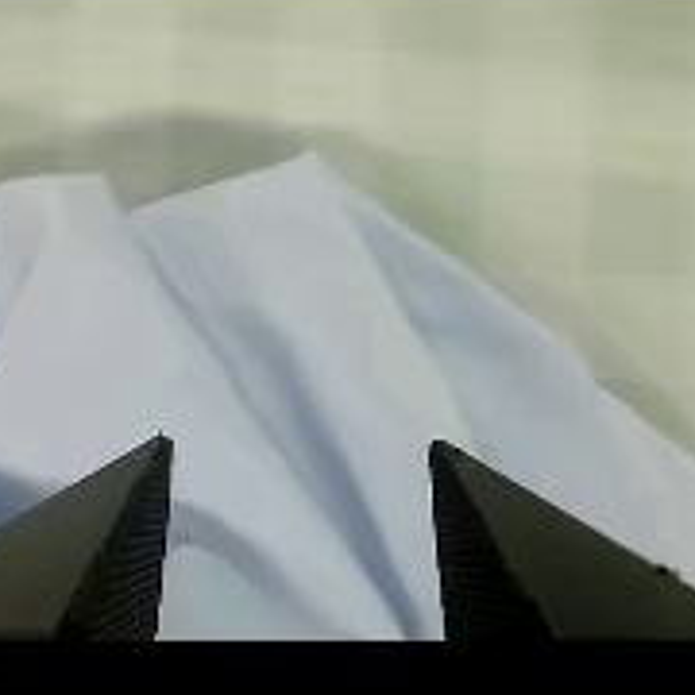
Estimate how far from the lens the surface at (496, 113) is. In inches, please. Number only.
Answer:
13.7
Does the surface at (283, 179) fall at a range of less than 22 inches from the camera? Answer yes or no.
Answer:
Yes.
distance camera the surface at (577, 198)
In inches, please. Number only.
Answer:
13.7
